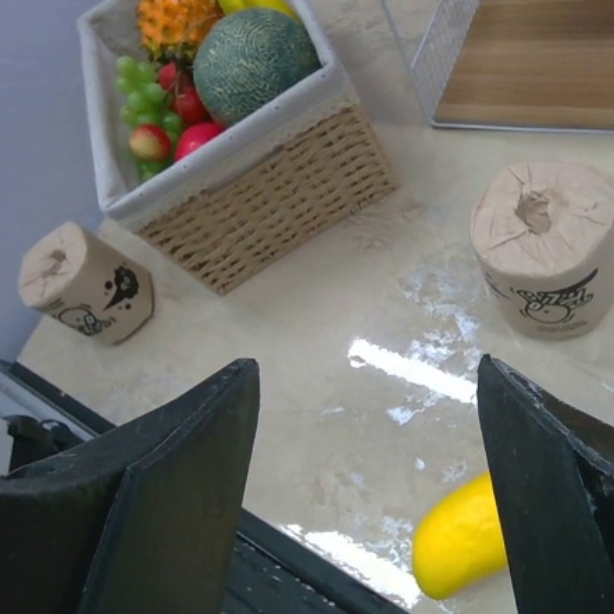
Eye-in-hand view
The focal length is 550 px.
Input: Suppose a hand presses on the camera-view right side of the tan paper towel roll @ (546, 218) and shoves it sideways; will the tan paper towel roll go toward the gripper or away from the gripper?
Output: toward the gripper
Input: If the robot turns its camera a little to the left, does the tan paper towel roll move toward the middle of the view?
Output: no
